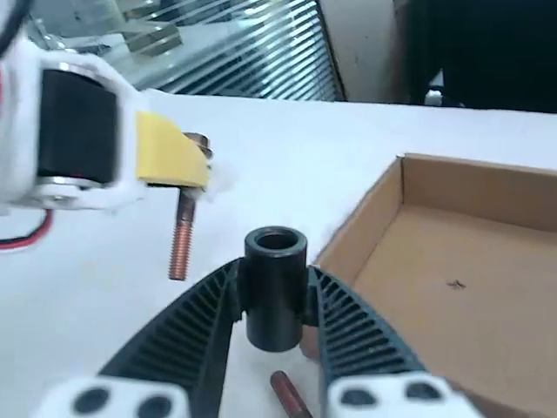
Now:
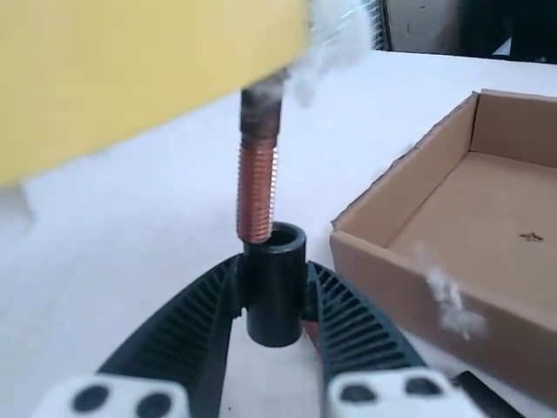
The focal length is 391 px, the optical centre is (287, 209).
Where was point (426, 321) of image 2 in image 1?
hidden
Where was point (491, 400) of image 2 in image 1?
out of view
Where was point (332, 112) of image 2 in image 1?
[284, 168]
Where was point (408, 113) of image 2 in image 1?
[352, 166]
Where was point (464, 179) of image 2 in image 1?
[400, 232]
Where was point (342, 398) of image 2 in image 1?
on the gripper
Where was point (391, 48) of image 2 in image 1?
[341, 79]
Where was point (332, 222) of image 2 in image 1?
hidden
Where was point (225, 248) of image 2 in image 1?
hidden
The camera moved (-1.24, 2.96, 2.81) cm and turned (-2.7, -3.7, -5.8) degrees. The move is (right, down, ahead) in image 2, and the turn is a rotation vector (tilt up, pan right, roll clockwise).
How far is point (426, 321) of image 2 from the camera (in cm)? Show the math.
Match in image 1: hidden, so can't triangulate
Depth ≈ 15.0 cm
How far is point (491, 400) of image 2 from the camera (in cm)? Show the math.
Match in image 1: out of view, so can't triangulate
Depth ≈ 12.8 cm
